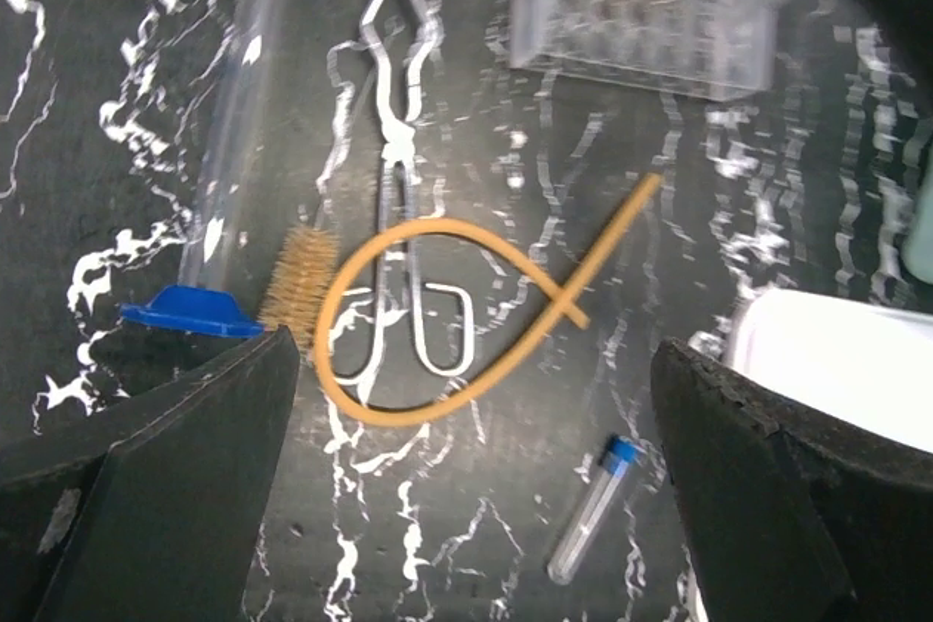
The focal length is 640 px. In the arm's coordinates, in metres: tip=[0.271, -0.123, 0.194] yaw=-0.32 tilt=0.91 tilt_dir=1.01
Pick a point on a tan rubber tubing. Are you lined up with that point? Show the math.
Tan rubber tubing: at (426, 226)
Where the gripper would land if lowered vertically: (366, 307)
Gap right in the image ≈ 0.027 m
Gap up in the image ≈ 0.040 m
Image right, in the arm's axes = (cos(yaw), sin(yaw)) = (cos(-0.32), sin(-0.32)) = (0.949, -0.315)
Image up, in the arm's axes = (-sin(yaw), cos(yaw)) = (0.315, 0.949)
Move = gap right × image right + gap up × image up = 0.027 × (0.949, -0.315) + 0.040 × (0.315, 0.949) = (0.038, 0.029) m
New position = tip + move = (0.271, -0.123) + (0.038, 0.029) = (0.309, -0.094) m
Distance to move = √(0.038² + 0.029²) = 0.048 m
Lined up (within 0.02 m)? 0.048 ≥ 0.02, so no
